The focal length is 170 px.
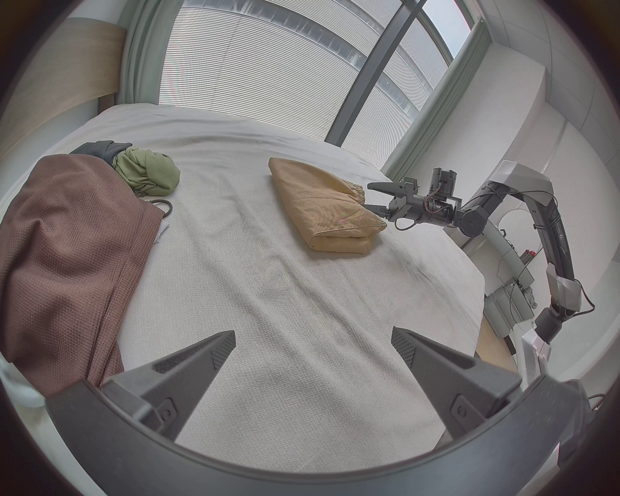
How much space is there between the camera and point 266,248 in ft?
0.748

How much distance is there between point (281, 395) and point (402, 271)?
0.330 m

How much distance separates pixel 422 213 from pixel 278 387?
0.396 m

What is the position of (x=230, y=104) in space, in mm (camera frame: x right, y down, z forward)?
(-522, -942, 820)

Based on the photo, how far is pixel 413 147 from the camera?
1474 millimetres

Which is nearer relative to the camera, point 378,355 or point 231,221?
point 378,355

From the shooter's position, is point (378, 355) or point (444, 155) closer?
point (378, 355)

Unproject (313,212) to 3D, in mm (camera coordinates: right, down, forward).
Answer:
(6, -57, 265)

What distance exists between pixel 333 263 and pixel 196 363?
229 millimetres

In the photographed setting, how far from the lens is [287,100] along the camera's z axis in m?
0.962

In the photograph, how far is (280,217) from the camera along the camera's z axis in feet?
0.947

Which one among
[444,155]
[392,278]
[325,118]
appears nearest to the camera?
[392,278]

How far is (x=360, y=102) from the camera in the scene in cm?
106.5

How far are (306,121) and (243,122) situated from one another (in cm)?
69.1

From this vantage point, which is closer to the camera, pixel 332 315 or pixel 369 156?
pixel 332 315

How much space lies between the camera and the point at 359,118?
46.98 inches

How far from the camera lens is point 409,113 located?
1.258 metres

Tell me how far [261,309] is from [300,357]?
64 mm

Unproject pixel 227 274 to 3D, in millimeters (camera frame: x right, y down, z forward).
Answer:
(-94, 29, 177)

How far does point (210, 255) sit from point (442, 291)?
1.676 feet

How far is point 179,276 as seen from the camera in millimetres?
149

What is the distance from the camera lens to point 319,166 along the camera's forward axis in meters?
0.575

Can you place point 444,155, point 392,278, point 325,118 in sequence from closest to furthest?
point 392,278 < point 325,118 < point 444,155
